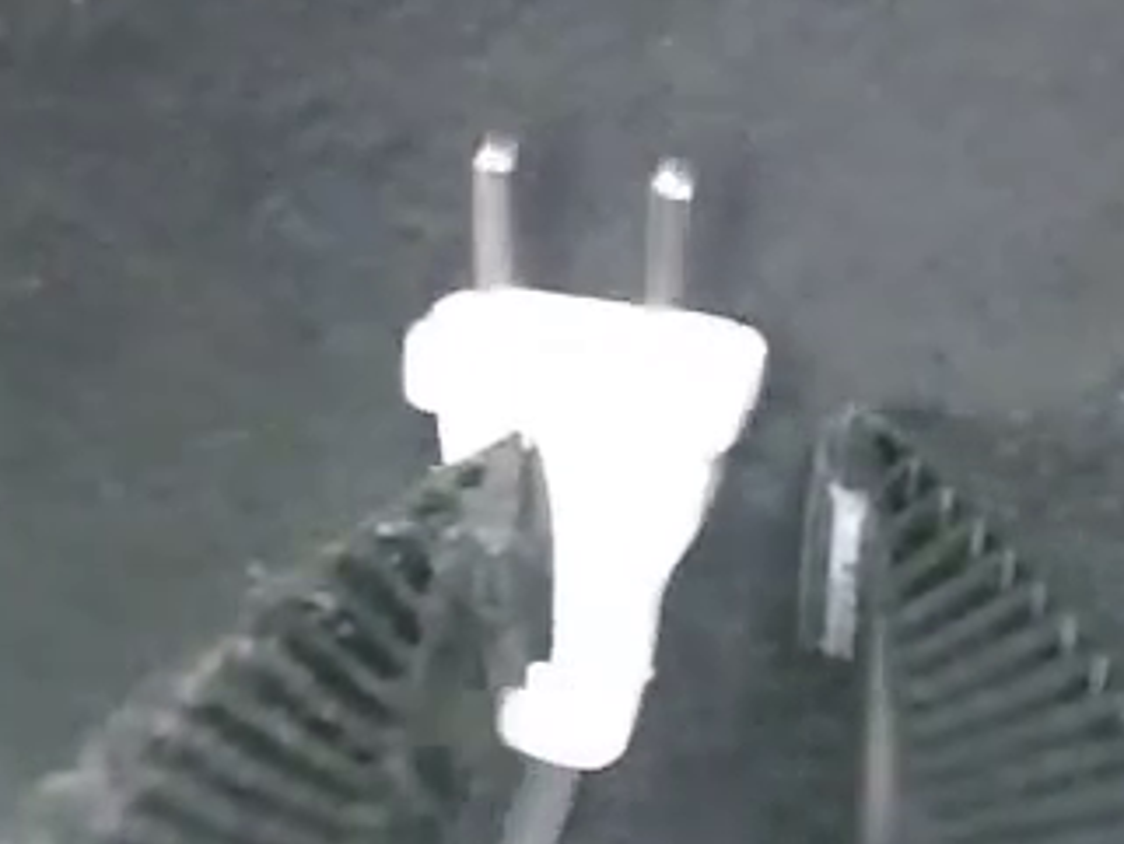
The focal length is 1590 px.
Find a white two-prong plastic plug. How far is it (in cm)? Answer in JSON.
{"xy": [628, 393], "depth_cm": 11.3}
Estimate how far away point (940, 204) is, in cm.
11.9
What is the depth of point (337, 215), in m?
0.118
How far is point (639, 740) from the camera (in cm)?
13.2
